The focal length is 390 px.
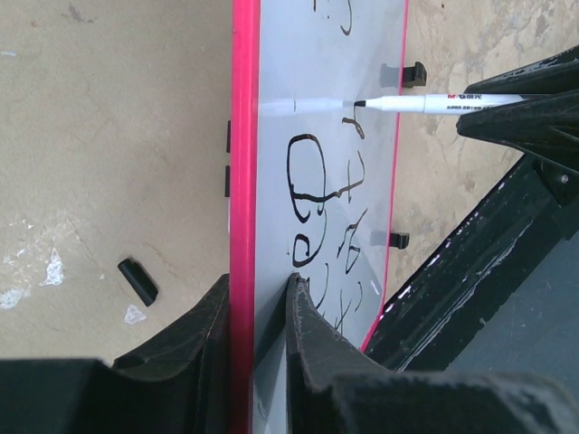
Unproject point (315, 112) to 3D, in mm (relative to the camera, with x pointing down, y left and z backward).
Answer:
(-42, -10, -156)

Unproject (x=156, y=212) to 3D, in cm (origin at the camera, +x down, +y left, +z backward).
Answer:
(-0.3, 10.8, -31.4)

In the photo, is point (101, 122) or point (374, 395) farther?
point (101, 122)

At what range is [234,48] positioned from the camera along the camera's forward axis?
0.109m

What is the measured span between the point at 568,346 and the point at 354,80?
0.502m

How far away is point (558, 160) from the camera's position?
19.1 centimetres

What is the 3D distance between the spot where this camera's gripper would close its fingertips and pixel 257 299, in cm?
2.6

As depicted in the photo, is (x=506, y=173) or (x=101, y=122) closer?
(x=101, y=122)

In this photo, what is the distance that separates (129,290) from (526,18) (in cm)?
47.5

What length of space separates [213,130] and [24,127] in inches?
5.38

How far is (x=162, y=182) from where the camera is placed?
0.312 meters

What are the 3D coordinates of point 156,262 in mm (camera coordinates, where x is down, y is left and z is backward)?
(38, 111, -320)

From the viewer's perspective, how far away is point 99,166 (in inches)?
11.61

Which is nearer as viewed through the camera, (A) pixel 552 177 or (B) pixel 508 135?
(B) pixel 508 135

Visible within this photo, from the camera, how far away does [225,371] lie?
0.374 feet

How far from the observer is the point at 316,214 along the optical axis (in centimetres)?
16.9

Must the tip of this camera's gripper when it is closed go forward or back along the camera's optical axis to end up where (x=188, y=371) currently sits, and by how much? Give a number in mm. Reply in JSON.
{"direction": "back", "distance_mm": 76}

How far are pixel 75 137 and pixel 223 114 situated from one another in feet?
0.374

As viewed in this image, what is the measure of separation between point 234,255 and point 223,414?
0.153 feet

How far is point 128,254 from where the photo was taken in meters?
0.312

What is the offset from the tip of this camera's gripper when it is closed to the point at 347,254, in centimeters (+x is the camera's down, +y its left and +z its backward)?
(-0.4, -4.4, -7.8)

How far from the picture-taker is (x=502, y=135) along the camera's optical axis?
0.633ft

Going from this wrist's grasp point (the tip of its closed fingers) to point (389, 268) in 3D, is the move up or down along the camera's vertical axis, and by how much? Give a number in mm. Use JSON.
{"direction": "down", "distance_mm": 28}

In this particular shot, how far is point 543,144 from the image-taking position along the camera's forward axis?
0.190 meters

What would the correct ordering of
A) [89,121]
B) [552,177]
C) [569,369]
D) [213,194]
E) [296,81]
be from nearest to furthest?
[296,81] < [89,121] < [213,194] < [552,177] < [569,369]

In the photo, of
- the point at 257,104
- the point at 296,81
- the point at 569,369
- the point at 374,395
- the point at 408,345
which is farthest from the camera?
the point at 569,369

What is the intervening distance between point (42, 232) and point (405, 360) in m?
0.368
